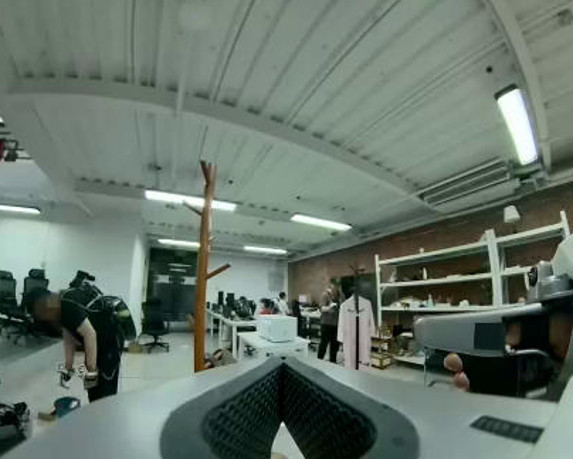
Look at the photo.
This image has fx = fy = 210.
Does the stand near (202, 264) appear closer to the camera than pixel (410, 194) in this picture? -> Yes.
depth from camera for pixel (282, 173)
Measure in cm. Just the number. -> 289.7
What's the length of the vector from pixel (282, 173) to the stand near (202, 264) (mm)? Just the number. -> 2449
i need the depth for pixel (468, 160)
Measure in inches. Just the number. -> 92.0
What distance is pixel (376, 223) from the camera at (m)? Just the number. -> 4.515
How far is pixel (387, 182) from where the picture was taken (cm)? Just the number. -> 264.8
